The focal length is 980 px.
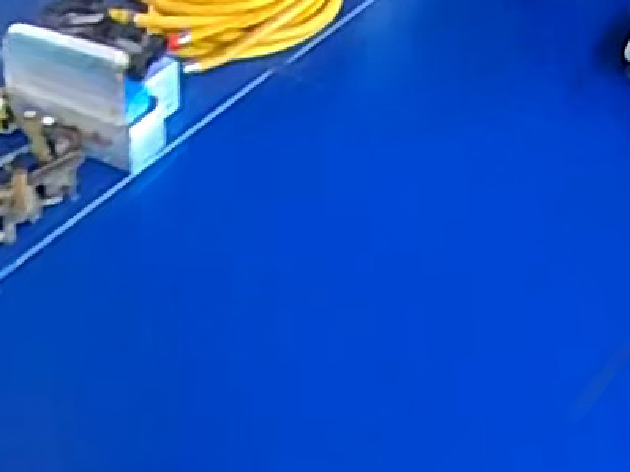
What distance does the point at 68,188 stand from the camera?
46.57 inches

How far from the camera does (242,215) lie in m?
1.358

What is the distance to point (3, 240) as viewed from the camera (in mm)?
1119

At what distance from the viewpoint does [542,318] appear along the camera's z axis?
4.780ft

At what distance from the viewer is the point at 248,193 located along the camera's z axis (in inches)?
53.62

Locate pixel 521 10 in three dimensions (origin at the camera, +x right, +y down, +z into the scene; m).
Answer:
(0.328, -0.361, 1.560)

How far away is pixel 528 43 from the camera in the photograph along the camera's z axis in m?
1.506

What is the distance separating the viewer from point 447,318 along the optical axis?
146.2cm

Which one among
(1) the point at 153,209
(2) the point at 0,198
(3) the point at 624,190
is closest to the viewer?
(2) the point at 0,198

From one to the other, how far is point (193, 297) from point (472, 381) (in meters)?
0.428

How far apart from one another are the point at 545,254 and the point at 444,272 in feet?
0.475

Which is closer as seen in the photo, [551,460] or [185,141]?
[185,141]

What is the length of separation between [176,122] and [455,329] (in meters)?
0.503

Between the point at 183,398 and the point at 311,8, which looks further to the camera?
the point at 311,8

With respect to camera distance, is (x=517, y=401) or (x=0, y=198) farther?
(x=517, y=401)

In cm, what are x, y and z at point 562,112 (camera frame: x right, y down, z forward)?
(35.1, -17.8, 141.9)

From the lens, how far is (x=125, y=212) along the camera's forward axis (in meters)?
1.223

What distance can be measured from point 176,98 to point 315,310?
0.359 metres

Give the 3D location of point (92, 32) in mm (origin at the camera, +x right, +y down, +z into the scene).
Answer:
(-302, -276, 1287)

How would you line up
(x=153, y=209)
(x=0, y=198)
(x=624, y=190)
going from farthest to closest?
(x=624, y=190)
(x=153, y=209)
(x=0, y=198)

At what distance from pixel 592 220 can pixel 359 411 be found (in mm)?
426

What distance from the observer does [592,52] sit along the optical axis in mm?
1494

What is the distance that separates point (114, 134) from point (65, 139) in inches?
2.72
